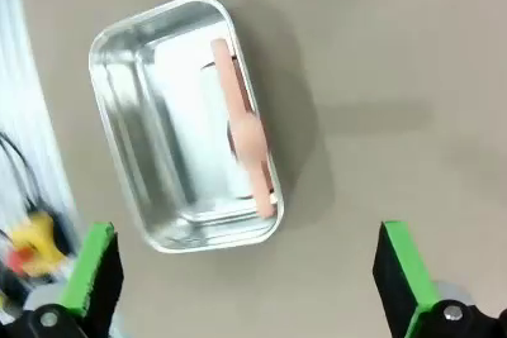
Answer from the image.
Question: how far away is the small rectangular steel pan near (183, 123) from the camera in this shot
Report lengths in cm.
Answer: 40.0 centimeters.

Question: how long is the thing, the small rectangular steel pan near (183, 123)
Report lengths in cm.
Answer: 18.8 centimeters.

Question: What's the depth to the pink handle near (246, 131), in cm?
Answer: 31.5 centimeters.

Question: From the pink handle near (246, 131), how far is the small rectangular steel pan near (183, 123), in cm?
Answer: 10.2 centimeters.

